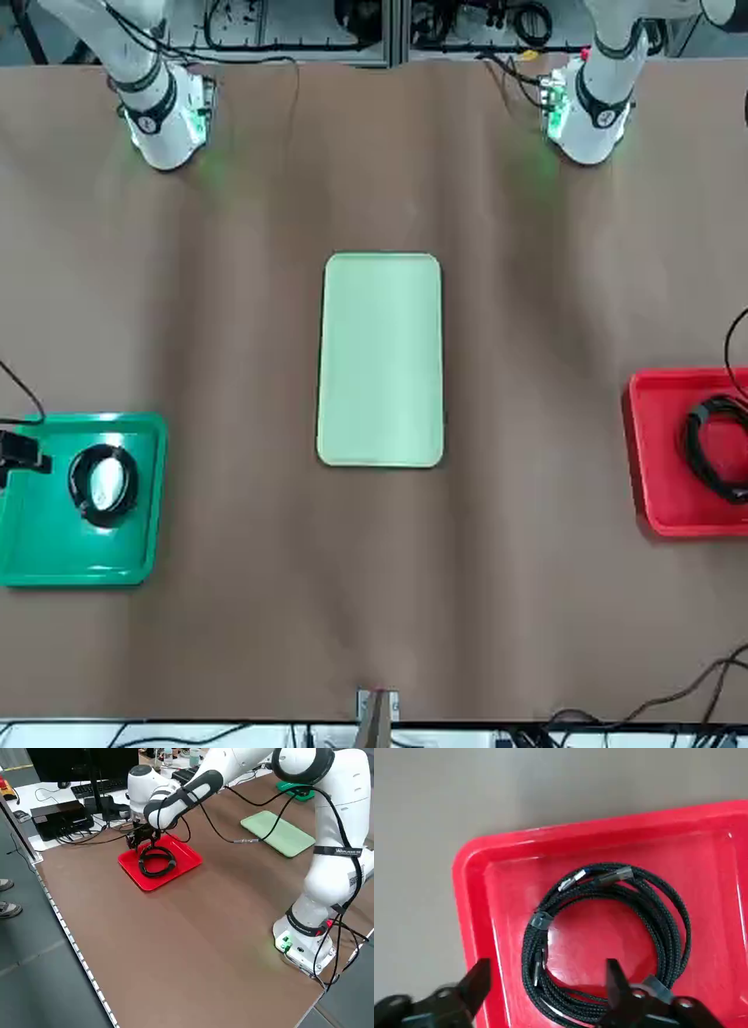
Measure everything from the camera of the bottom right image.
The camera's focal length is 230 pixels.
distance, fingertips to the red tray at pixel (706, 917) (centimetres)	20
